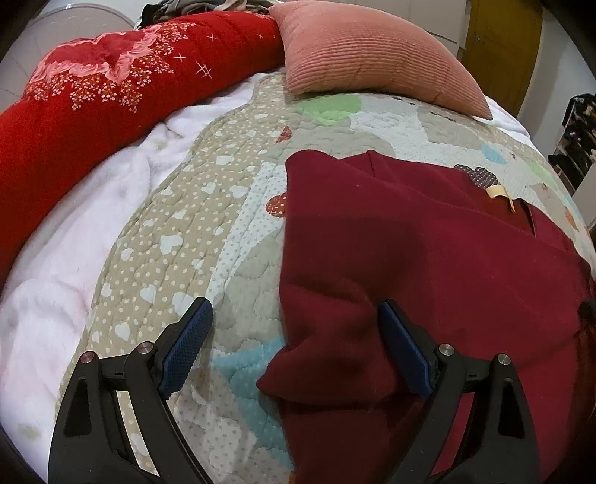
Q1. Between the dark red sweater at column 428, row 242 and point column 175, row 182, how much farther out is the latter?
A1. approximately 1.9 inches

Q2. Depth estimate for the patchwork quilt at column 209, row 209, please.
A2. approximately 6.5 inches

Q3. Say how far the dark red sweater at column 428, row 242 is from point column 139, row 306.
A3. approximately 7.4 inches

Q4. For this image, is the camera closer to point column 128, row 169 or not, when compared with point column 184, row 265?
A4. no

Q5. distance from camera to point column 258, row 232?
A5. approximately 6.1 inches

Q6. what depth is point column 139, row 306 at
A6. approximately 4.6 inches

